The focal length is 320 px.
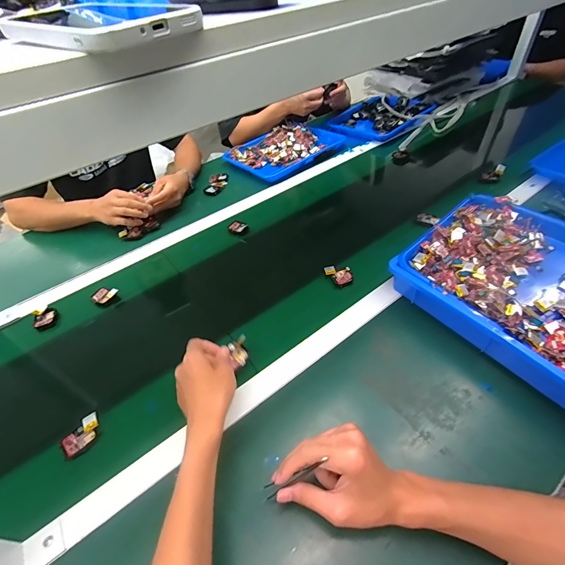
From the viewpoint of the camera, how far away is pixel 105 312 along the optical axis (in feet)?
2.05

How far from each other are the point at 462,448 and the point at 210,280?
803 millimetres

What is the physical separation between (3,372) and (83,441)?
343 mm

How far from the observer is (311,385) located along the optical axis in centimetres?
47.6

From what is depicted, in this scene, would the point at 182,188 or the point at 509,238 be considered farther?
the point at 182,188

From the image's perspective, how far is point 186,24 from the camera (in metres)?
0.20

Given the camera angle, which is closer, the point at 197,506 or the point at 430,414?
the point at 197,506

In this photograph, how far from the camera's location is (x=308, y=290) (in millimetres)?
633

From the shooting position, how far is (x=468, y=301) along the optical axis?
0.48 metres

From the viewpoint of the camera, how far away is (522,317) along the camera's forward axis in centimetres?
47.1

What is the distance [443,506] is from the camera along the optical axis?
319mm

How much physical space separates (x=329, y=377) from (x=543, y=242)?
0.43 m

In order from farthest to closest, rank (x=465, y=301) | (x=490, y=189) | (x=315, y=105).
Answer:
(x=315, y=105), (x=490, y=189), (x=465, y=301)

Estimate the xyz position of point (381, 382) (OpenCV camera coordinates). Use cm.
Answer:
(14.9, 15.0, 47.9)

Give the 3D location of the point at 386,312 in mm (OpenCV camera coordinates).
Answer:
(180, 51, 554)

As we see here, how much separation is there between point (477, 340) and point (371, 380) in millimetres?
166

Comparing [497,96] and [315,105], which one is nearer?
[315,105]

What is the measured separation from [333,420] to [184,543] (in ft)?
0.74

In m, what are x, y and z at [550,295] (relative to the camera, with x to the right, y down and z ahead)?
(0.402, 0.019, 0.481)

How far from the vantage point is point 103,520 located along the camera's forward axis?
1.269 feet

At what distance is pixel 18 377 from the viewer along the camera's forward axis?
0.66 meters

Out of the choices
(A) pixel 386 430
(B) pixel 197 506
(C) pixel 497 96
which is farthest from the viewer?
(C) pixel 497 96

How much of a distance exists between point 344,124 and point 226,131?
41.8 centimetres
